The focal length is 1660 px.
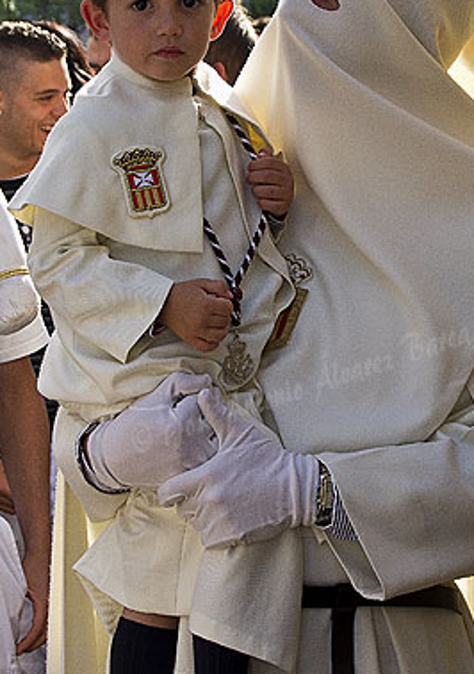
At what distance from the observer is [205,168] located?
2.33m

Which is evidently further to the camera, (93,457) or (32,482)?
(32,482)

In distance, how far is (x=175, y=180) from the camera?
7.52 feet

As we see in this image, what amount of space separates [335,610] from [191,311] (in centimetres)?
48

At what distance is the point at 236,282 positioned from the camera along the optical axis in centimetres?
230

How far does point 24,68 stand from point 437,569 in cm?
301

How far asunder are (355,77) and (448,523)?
65 cm

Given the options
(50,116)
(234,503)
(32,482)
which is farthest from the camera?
(50,116)

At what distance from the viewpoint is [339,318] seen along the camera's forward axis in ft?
7.70

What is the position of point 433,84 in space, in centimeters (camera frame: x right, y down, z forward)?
(28, -36, 236)

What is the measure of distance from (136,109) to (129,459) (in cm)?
49

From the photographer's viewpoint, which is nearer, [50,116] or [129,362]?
[129,362]

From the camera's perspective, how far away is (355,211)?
2.36 metres

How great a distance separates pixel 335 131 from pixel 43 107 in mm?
2602

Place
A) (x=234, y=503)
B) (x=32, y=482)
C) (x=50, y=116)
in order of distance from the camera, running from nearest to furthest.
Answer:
1. (x=234, y=503)
2. (x=32, y=482)
3. (x=50, y=116)

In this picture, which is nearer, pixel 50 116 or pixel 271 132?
pixel 271 132

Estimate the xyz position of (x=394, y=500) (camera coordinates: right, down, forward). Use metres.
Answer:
(0.21, 0.22, 2.20)

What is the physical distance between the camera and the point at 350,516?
2.20m

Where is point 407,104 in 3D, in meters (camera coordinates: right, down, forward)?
(0.24, -0.33, 2.37)

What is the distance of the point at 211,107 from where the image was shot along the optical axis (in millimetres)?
2388

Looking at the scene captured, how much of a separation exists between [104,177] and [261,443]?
42 cm

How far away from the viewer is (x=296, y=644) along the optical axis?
7.37 ft

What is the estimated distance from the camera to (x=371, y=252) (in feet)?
7.69
